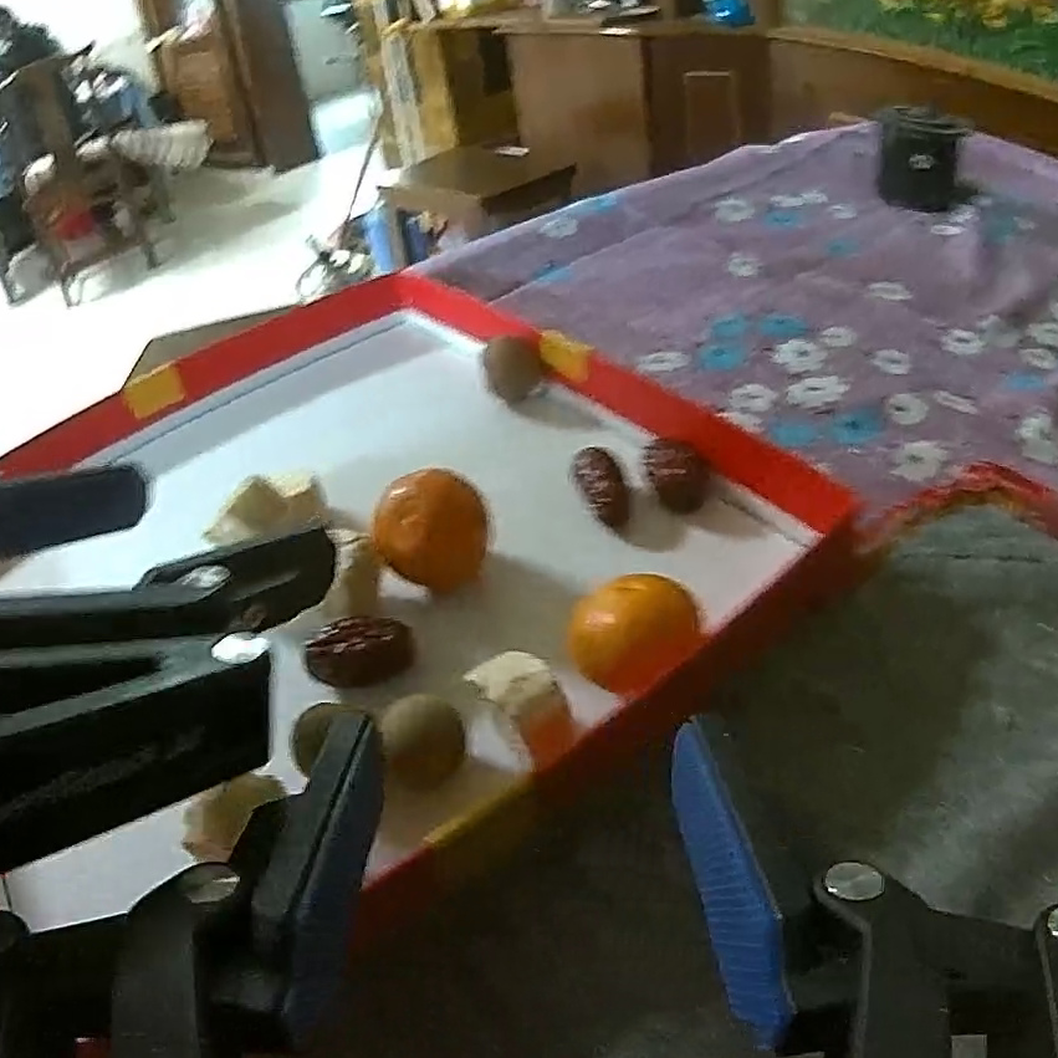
<question>When the orange at 430,525 is the comparison point, does the purple flowered cloth at 893,345 sit closer to the camera or farther from it?</question>
<answer>Farther.</answer>
<question>what sideways direction should the tray at 354,391 move in to be centred in the image horizontally?</question>
<answer>Right.</answer>
<question>When the brown round fruit at 423,737 is moved over to the purple flowered cloth at 893,345, does it end up farther from the camera or closer to it?</question>
<answer>Farther.</answer>
<question>If the robot picked up the brown round fruit at 423,737 and set it down at the tray at 354,391, would the object move farther from the camera or closer to the camera?</question>
<answer>Farther.</answer>
<question>For grasp planning: is the width of the orange at 430,525 less than 0.02 m?</question>
<answer>No.</answer>
<question>Determine if the purple flowered cloth at 893,345 sits right or left of the tray at 354,391 in the picture.</question>
<answer>Right.</answer>
<question>The brown round fruit at 423,737 stays put; if you carried the purple flowered cloth at 893,345 there, would you move it right or left across the image?</question>
<answer>Left.</answer>
<question>To get to the orange at 430,525 in this view, which way must the purple flowered cloth at 893,345 slide, left or right?</question>
<answer>Left.</answer>
